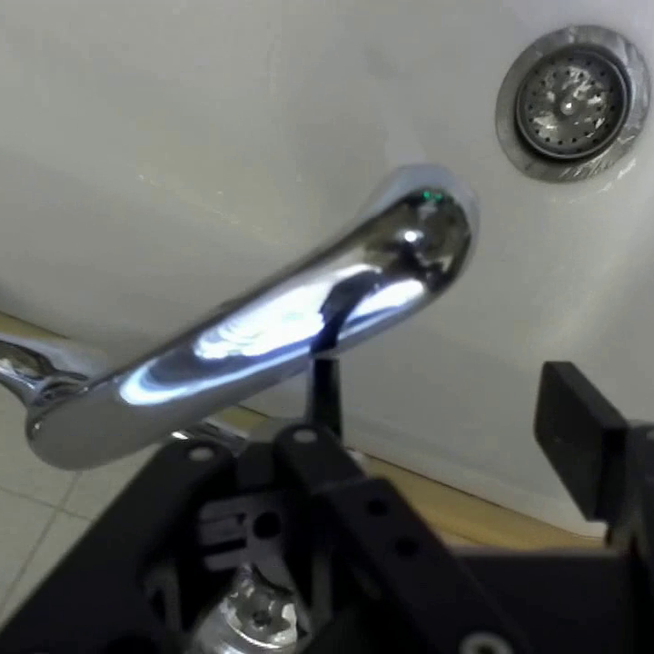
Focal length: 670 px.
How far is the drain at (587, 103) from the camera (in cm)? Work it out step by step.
Real span ≈ 11.3 cm
Opposite edges: (497, 103), (648, 103)
Apparent span = 648 - 497 = 151 px
Depth = focal length × real span / apparent span = 670 × 11.3 / 151 = 50.1 cm
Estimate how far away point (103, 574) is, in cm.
8.8
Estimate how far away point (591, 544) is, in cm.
46.6
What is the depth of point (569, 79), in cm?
49.8
